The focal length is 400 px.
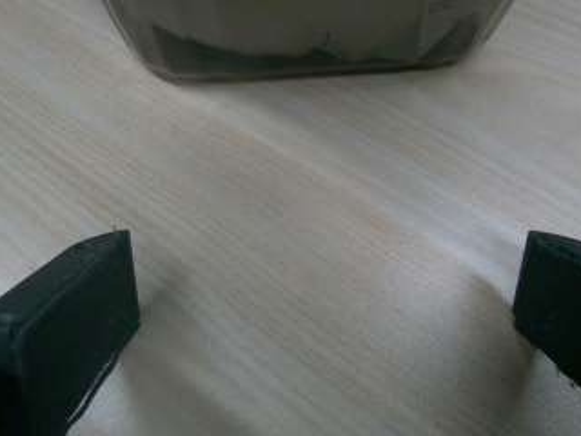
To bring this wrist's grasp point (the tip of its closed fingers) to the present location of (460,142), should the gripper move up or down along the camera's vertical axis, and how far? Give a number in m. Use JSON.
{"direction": "up", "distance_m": 0.030}

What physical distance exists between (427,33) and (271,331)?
0.318 feet

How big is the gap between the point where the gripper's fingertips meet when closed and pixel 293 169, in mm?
22

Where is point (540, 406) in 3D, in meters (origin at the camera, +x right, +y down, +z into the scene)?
(0.056, 0.042, 0.088)

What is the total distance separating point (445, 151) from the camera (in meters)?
0.119

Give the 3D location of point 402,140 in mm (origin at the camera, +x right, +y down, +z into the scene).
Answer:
(34, -24, 121)

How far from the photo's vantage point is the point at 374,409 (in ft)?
0.286

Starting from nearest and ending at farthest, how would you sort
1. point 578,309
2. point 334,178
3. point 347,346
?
point 578,309 → point 347,346 → point 334,178

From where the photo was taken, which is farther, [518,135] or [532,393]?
[518,135]

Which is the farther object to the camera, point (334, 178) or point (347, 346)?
point (334, 178)

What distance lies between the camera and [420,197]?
112 millimetres

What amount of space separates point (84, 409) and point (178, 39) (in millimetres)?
97

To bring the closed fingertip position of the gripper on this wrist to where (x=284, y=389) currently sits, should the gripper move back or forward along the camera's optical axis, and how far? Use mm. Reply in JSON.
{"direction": "back", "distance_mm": 23}

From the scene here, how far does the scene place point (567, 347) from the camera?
0.073 meters

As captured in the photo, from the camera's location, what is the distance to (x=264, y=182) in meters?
0.114

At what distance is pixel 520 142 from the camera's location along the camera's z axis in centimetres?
12.0

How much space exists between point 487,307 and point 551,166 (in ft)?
0.167

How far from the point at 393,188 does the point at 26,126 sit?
0.114 metres

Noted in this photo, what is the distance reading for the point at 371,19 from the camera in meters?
0.111

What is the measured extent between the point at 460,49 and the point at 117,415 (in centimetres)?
14.1

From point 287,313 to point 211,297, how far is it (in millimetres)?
19

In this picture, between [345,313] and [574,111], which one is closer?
[345,313]

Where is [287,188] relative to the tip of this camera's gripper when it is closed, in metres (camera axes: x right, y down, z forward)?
(-0.009, -0.015, 0.001)

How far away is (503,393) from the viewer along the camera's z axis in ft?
0.291

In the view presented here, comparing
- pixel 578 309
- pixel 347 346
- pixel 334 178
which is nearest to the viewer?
pixel 578 309

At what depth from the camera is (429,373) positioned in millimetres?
91

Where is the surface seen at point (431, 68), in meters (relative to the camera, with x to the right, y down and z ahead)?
(0.048, -0.051, 0.135)
